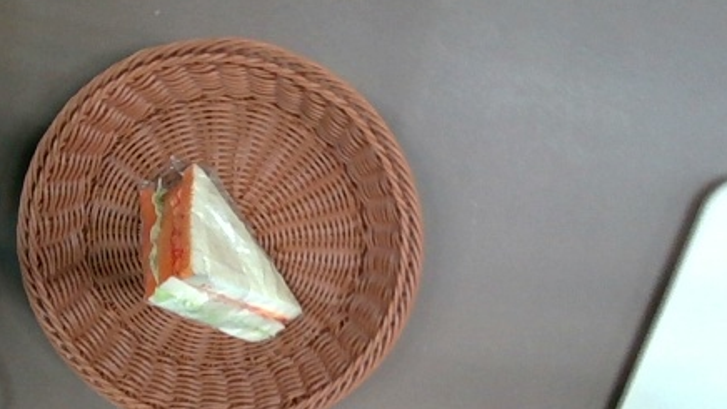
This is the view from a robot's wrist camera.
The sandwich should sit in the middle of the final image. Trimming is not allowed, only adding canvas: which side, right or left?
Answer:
Left.
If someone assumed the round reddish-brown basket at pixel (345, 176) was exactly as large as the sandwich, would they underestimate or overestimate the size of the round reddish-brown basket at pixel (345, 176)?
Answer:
Underestimate.
